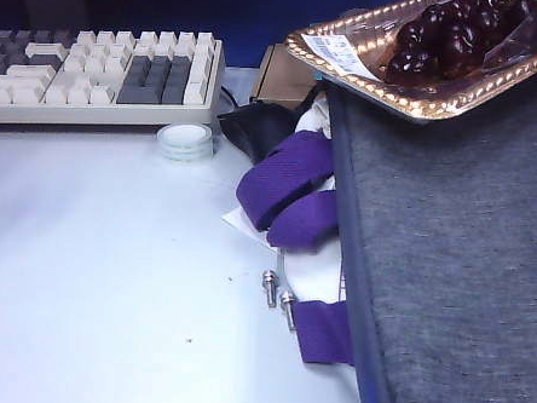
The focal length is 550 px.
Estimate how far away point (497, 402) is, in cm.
18.7
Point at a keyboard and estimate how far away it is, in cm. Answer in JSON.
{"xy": [107, 78], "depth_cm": 51.5}
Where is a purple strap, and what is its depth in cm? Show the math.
Pixel: (307, 220)
Opposite edges: (291, 204), (322, 240)
Span in pixels = √((322 - 291)² + (240 - 204)²) = 48 px
Physical span ≈ 2.8 cm
Distance from the camera = focal length × physical span / span in pixels = 550 × 2.8 / 48 = 32.1 cm
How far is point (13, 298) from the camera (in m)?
0.33
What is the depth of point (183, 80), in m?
0.51
